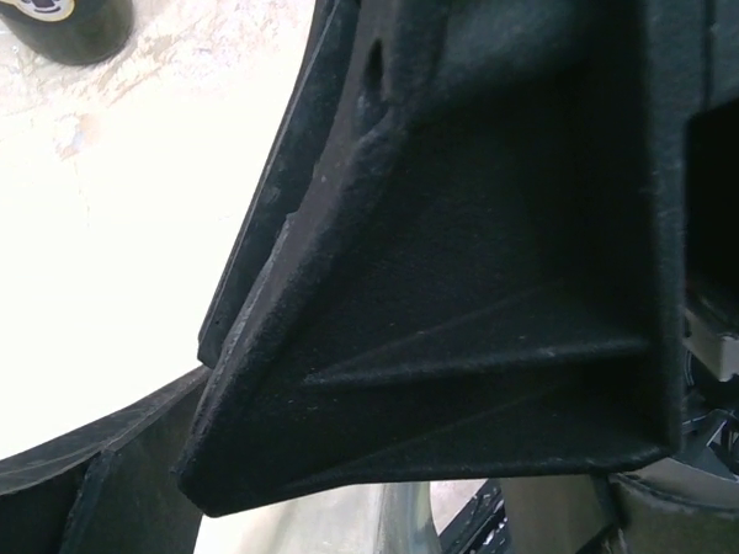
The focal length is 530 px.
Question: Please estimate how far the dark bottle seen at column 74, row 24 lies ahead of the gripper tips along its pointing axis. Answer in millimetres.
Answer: 223 millimetres.

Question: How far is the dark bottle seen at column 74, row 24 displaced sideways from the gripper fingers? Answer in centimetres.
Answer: 16.5 centimetres left.

